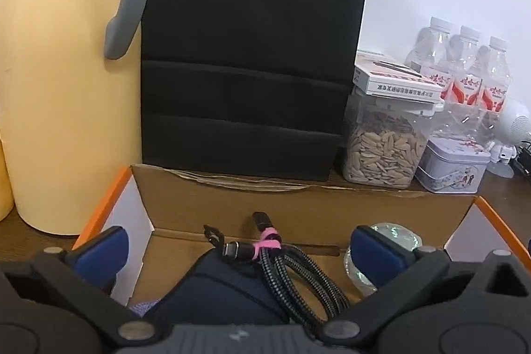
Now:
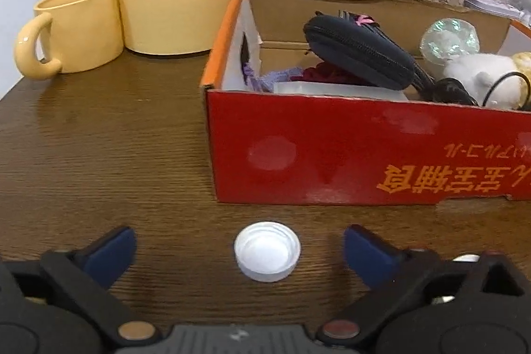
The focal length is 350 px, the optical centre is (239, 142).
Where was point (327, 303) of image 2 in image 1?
out of view
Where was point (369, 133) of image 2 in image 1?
out of view
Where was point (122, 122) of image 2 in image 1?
out of view
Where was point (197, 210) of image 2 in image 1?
out of view
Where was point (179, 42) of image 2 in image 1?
[60, 222]
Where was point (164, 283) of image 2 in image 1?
out of view
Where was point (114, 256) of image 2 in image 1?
on the gripper
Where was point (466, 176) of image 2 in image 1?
out of view
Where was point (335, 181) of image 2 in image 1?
out of view
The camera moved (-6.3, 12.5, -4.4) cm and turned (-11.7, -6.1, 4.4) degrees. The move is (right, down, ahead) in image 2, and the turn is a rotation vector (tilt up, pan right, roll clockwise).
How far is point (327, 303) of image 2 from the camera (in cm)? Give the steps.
Match in image 1: out of view, so can't triangulate
Depth by eye ≈ 14.1 cm
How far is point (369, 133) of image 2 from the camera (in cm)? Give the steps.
Match in image 1: out of view, so can't triangulate
Depth by eye ≈ 15.1 cm
